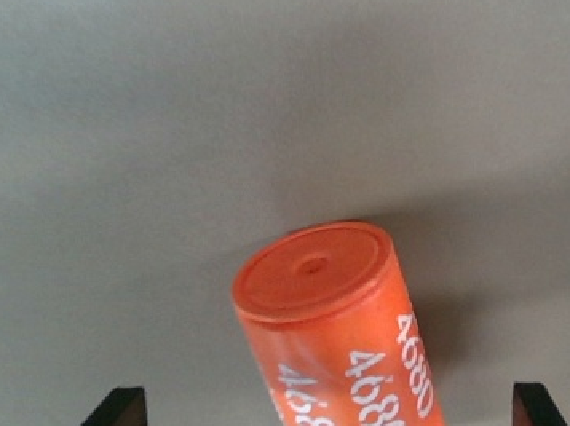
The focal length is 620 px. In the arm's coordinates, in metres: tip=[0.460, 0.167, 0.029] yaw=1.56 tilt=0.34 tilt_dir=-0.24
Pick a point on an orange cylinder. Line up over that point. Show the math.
Orange cylinder: pixel (345, 372)
Going straight down, the gripper lands at: (333, 398)
Offset right in the image ≈ 0.004 m
Offset up in the image ≈ 0.012 m
Image right, in the arm's axes = (cos(yaw), sin(yaw)) = (cos(1.56), sin(1.56)) = (0.011, 1.000)
Image up, in the arm's axes = (-sin(yaw), cos(yaw)) = (-1.000, 0.011)
Move = offset right × image right + offset up × image up = 0.004 × (0.011, 1.000) + 0.012 × (-1.000, 0.011) = (-0.012, 0.004) m
New position = tip + move = (0.460, 0.167) + (-0.012, 0.004) = (0.448, 0.171) m
Length of the move = √((-0.012)² + 0.004²) = 0.013 m
Lined up before the move (within 0.02 m)? 0.013 < 0.02, so yes
